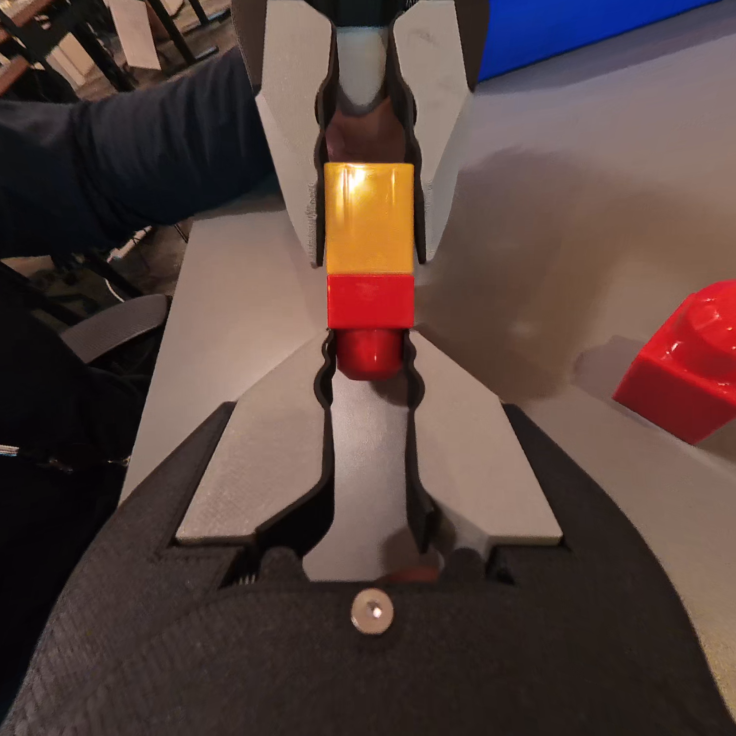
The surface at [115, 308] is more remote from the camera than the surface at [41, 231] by 8.4 in.
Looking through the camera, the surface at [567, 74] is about 10.4 in away.
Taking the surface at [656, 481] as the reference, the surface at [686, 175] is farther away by 2.3 in.
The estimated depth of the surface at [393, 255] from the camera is 5.0 in.
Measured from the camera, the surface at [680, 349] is 4.4 in away.
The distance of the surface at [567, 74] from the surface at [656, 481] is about 11.7 in.
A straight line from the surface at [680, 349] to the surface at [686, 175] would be 5.8 in long.
